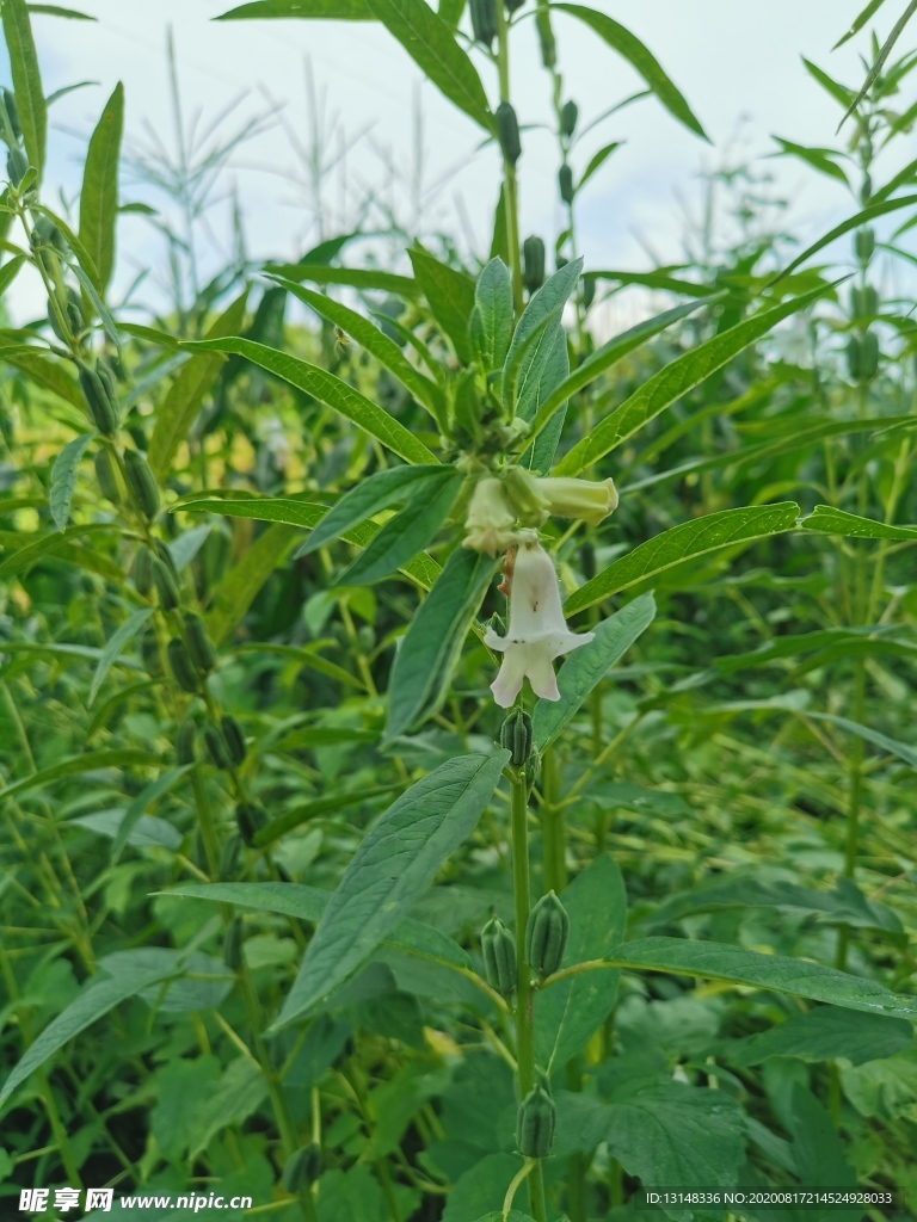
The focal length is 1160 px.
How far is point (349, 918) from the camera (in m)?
0.180
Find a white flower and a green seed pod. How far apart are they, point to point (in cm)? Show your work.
White flower: pixel (531, 627), depth ≈ 19.9 cm
Green seed pod: pixel (547, 934), depth ≈ 22.8 cm
Offset across the image ≈ 6.1 cm
Depth offset = 22.8 - 19.9 = 2.9 cm
Straight-line distance = sqrt(offset across the image^2 + depth offset^2) = sqrt(6.1^2 + 2.9^2) = 6.8 cm
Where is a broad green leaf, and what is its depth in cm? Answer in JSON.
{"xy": [392, 871], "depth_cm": 18.6}
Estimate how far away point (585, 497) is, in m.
0.201
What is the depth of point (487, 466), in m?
0.200
